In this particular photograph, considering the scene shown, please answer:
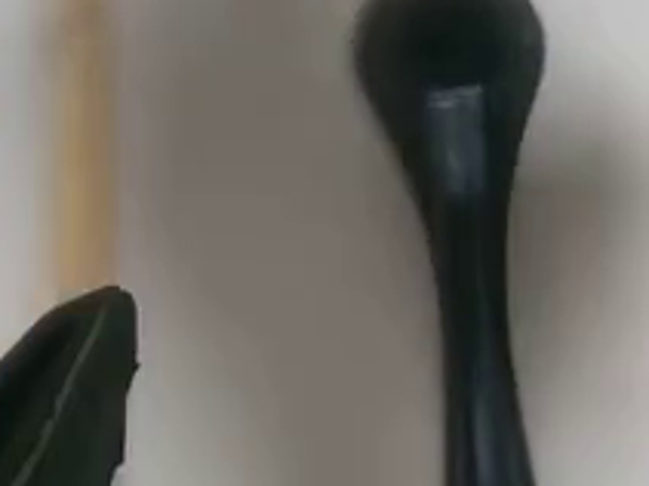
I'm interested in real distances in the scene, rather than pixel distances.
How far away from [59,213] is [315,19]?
3.21 inches

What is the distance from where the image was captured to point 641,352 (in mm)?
243

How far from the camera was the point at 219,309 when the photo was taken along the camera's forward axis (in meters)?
0.260

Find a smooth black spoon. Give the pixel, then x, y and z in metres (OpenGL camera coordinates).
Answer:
[459,229], at (0.031, 0.003, -0.229)

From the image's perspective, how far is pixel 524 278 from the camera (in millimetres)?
251

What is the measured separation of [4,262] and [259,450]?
3.17 inches

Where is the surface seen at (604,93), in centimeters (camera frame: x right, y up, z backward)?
(7.2, 3.8, -25.8)

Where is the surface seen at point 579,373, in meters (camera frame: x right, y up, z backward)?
(0.064, -0.033, -0.244)

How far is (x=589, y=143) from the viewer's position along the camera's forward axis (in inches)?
10.10

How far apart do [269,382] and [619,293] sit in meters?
0.091

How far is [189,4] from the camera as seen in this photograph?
268 millimetres

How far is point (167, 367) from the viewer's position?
258mm

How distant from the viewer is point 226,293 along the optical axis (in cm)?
26.1

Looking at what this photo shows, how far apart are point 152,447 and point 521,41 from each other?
132mm

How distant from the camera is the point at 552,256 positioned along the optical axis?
0.252m
